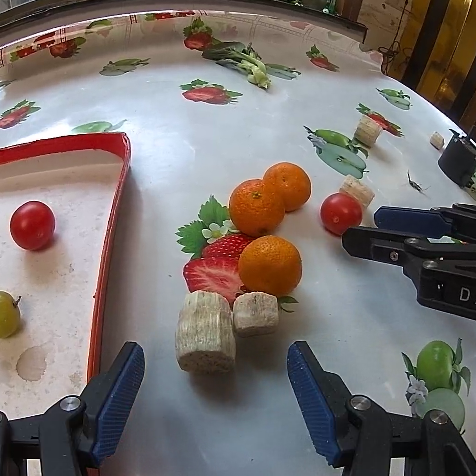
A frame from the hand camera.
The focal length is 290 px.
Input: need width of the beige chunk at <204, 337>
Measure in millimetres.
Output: Close to 26 mm.
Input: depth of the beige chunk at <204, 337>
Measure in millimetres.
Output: Looks like 123 mm.
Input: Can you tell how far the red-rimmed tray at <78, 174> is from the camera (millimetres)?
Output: Around 205 mm.
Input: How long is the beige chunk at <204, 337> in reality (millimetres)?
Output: About 39 mm.
